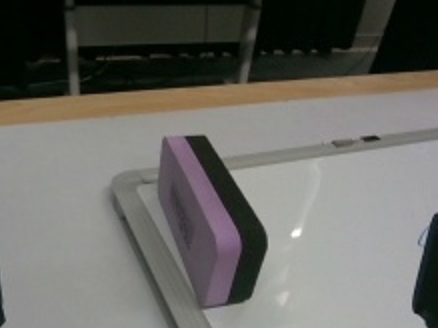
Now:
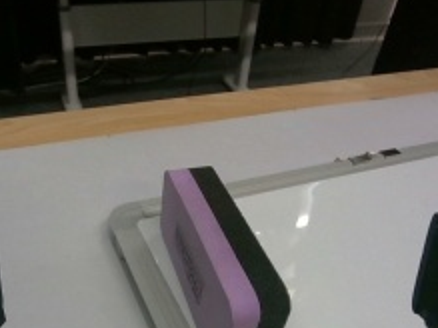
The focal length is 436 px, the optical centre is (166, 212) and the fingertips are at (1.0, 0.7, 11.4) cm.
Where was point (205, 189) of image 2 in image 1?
[198, 152]
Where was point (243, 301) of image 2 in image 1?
[226, 236]
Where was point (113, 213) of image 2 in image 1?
[114, 178]
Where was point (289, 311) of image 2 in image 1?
[265, 249]
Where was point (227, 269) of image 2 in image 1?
[215, 213]
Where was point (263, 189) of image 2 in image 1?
[252, 164]
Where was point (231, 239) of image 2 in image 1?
[219, 190]
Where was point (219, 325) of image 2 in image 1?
[205, 261]
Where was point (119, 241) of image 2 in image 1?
[119, 201]
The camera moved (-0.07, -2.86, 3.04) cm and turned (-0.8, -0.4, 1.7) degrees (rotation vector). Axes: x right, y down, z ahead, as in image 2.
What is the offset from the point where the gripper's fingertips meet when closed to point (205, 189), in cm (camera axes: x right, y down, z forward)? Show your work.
In image 1: (198, 152)
Lens distortion: small
Without the rotation = (198, 152) rotated by (0.8, 0.4, -1.7) degrees = (199, 145)
Shift in y = 145 - 189 = -44 px
Pixels from centre = 145 - 212 = -67 px
Depth = (focal length * move down - pixels from centre * move ahead) / shift = (436 * (-2.86) - (-67) * 3.04) / (-44) = (-1246.96 - (-203.68)) / (-44) = -1043.28 / (-44) = 23.7 cm
Right of the camera = (x - centre x) * depth / focal length = (205 - 166) * 23.7 / 436 = 2.1 cm
Down from the camera = (y - centre y) * depth / focal length = (189 - 212) * 23.7 / 436 = -1.3 cm
From the fingertips = (right, down, depth) - fingertips = (2.1, -1.3, 23.7) - (1.0, 0.7, 11.4) = (1.1, -2.0, 12.3) cm
Between the fingers? no
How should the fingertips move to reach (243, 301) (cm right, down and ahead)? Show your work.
In image 1: (226, 236)
Lens distortion: small
Without the rotation = (226, 236) rotated by (0.8, 0.4, -1.7) degrees = (230, 228)
Shift in y = 228 - 301 = -73 px
Pixels from centre = 228 - 212 = 16 px
Depth = (focal length * move down - pixels from centre * move ahead) / shift = (436 * (-2.86) - 16 * 3.04) / (-73) = (-1246.96 - 48.64) / (-73) = -1295.6 / (-73) = 17.7 cm
Right of the camera = (x - centre x) * depth / focal length = (243 - 166) * 17.7 / 436 = 3.1 cm
Down from the camera = (y - centre y) * depth / focal length = (301 - 212) * 17.7 / 436 = 3.6 cm
From the fingertips = (right, down, depth) - fingertips = (3.1, 3.6, 17.7) - (1.0, 0.7, 11.4) = (2.1, 2.9, 6.3) cm
Between the fingers? no
